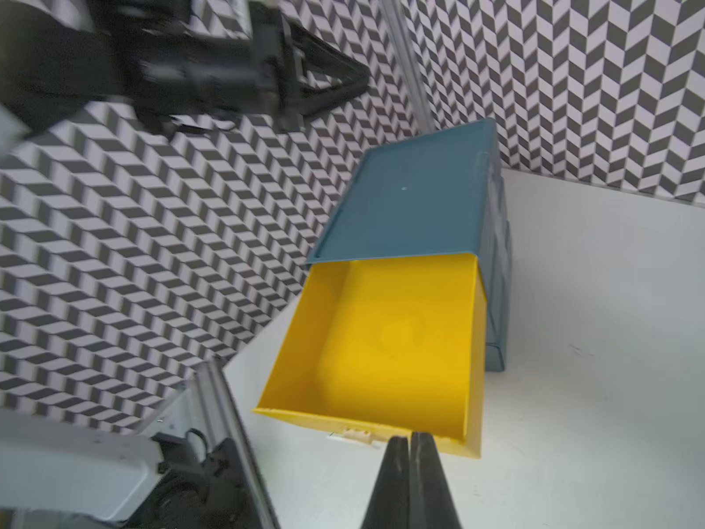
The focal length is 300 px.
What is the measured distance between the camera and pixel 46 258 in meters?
0.502

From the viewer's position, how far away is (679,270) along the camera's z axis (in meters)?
0.349

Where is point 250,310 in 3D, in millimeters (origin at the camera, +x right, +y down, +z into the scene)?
(-239, 104, 726)

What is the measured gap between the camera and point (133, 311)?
59.4 centimetres

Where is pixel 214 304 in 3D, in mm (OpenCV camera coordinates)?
(-299, 83, 674)

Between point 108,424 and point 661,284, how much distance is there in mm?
984

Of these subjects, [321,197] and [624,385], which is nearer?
[624,385]

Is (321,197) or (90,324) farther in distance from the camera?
(321,197)

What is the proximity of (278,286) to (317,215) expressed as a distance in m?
0.189

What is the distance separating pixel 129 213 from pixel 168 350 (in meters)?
0.279

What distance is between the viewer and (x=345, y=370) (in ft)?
0.941

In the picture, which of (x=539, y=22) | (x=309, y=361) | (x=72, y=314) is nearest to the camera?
(x=309, y=361)

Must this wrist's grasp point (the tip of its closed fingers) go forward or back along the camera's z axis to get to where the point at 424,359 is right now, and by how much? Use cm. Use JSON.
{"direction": "forward", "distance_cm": 16.3}

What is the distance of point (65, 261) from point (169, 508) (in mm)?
392

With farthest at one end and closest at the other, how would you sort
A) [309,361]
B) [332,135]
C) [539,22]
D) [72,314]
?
1. [332,135]
2. [72,314]
3. [539,22]
4. [309,361]

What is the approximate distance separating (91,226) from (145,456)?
1.141 ft

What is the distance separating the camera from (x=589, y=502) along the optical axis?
265 millimetres

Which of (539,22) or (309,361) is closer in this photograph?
(309,361)

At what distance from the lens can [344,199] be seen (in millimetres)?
353

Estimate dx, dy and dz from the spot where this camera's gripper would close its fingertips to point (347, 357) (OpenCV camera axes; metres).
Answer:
(-0.016, 0.034, 0.200)

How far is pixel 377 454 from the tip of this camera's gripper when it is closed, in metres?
0.347

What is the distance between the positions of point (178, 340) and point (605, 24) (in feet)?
2.865

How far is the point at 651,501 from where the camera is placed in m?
0.247

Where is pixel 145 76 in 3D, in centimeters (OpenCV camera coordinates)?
(-17.4, -14.7, 26.7)

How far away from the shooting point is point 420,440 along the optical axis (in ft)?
0.273

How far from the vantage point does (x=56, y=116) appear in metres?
0.242

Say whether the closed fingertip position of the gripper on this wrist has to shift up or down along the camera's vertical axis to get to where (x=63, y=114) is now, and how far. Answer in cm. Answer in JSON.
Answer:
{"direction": "up", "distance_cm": 15.8}
